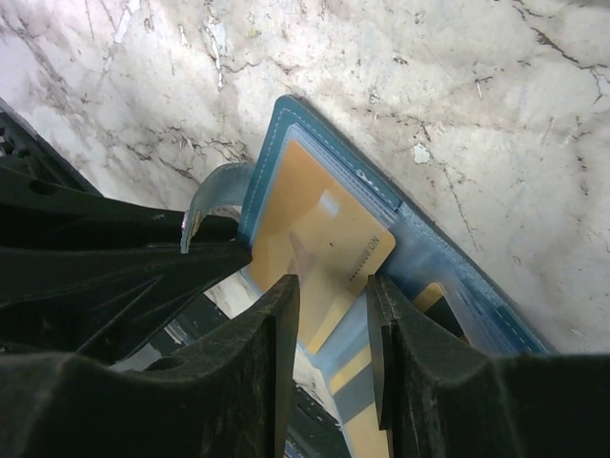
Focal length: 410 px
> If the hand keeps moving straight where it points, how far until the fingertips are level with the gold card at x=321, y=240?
About 0.018 m
